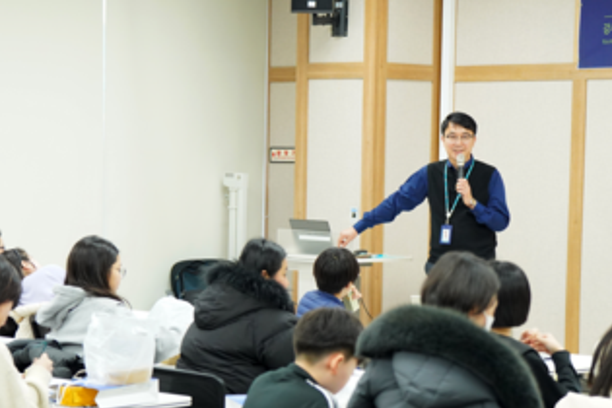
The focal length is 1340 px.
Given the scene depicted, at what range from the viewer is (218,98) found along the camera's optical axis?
10.3 m

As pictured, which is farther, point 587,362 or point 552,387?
point 587,362

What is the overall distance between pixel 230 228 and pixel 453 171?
275 cm

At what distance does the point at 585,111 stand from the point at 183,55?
3.05m

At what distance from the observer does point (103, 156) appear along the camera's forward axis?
31.8 feet

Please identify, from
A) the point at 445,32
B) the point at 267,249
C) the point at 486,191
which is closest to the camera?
the point at 267,249

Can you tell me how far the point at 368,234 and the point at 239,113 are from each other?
1.64 m

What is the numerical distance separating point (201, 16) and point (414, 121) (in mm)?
1854

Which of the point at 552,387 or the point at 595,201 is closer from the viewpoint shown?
the point at 552,387

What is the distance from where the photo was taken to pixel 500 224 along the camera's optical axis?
7.83 meters

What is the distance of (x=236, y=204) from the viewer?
33.9ft

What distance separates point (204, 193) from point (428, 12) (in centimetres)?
220

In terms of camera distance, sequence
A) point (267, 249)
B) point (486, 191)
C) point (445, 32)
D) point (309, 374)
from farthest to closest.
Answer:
point (445, 32) > point (486, 191) > point (267, 249) > point (309, 374)

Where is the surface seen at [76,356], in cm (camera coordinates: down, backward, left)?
(63, -552, 95)

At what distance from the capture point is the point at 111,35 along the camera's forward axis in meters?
9.70

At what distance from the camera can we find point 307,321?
12.7 ft

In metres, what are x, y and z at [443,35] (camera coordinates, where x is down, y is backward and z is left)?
(-1.20, -9.62, -0.99)

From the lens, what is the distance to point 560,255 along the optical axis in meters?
9.13

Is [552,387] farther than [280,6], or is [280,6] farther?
[280,6]

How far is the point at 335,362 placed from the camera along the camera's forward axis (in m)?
3.86

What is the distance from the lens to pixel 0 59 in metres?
9.09

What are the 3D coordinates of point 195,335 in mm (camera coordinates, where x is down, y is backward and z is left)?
(536, -5451, 453)

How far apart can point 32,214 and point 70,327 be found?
3813 millimetres
